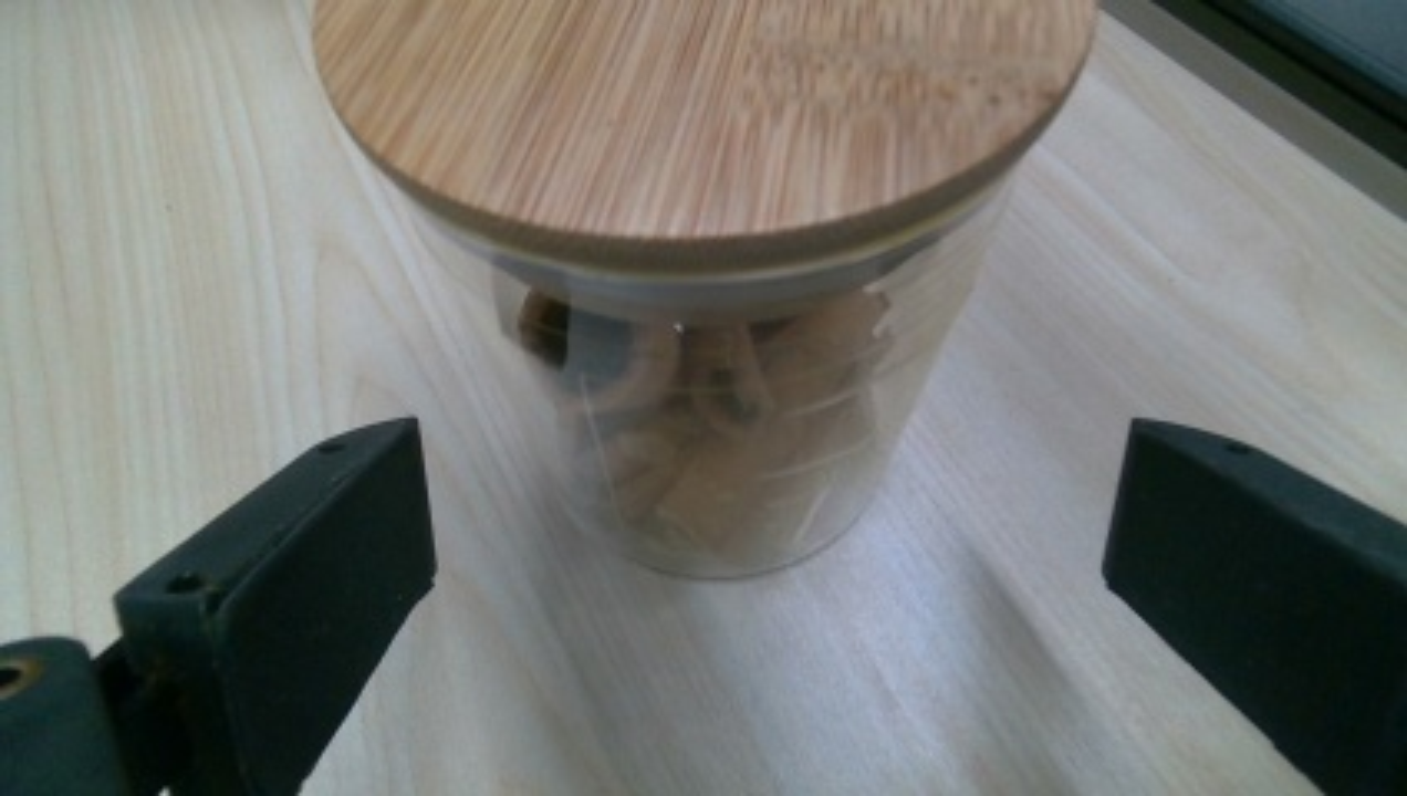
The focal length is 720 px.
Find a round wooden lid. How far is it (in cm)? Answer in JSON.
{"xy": [665, 137], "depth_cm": 5.1}
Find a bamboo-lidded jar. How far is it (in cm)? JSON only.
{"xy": [715, 167], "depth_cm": 4.9}
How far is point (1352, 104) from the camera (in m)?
0.16
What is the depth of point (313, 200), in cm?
17.0
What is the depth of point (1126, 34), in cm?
18.9
